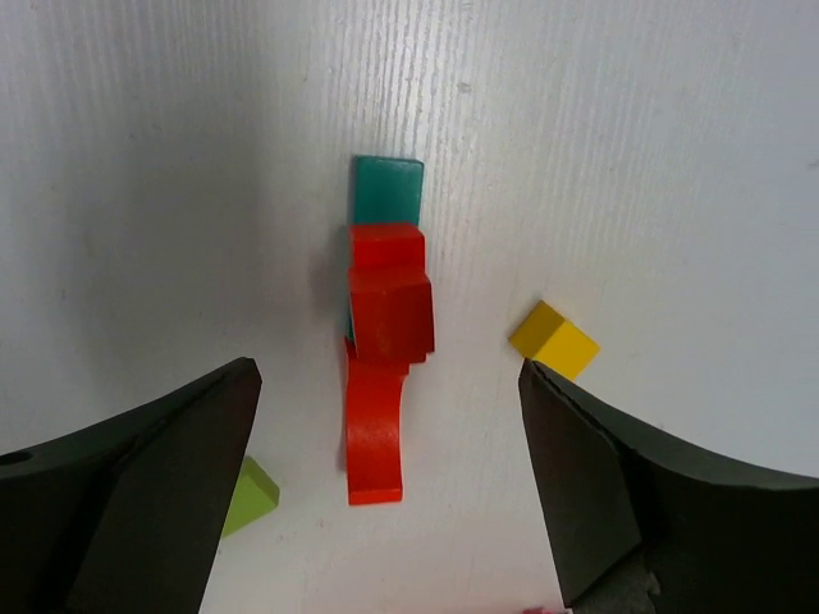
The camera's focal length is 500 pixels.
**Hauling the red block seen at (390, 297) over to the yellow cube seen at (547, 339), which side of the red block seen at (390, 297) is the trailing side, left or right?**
left

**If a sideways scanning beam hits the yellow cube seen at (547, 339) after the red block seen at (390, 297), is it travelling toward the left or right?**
right

